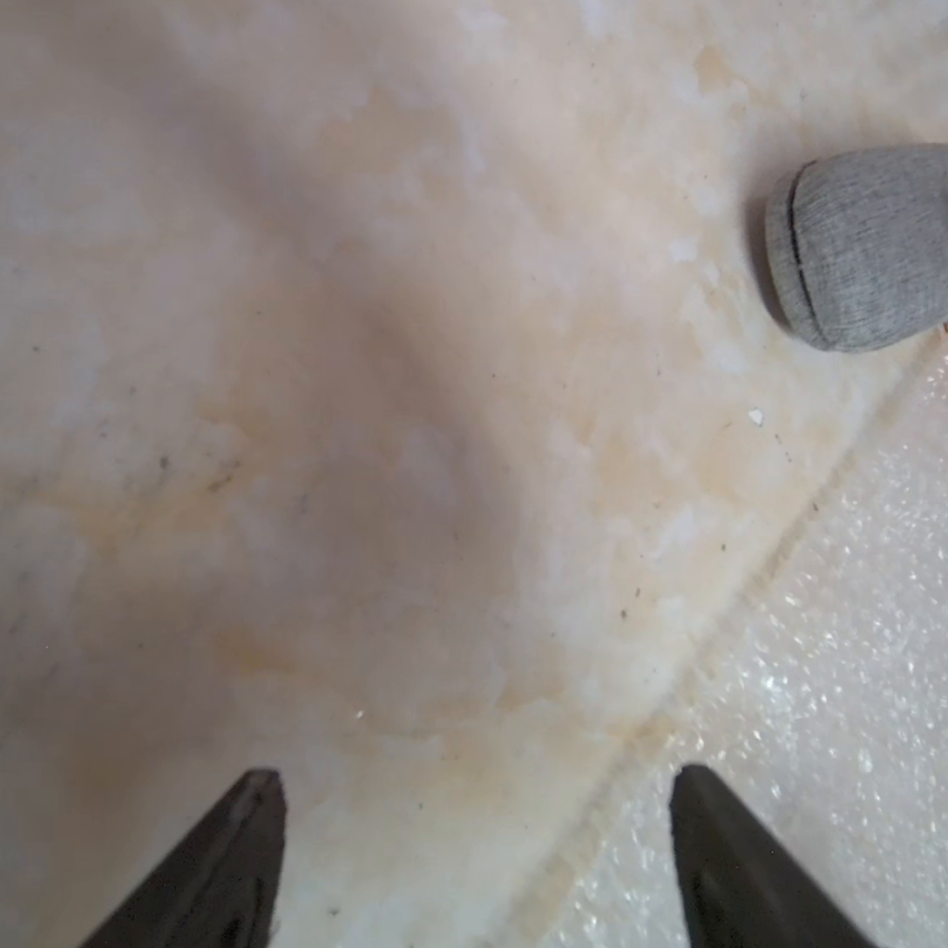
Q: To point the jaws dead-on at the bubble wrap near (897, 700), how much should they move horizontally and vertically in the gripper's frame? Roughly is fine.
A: right by 6 inches / down by 3 inches
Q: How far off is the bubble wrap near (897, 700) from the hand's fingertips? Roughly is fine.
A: 8 inches
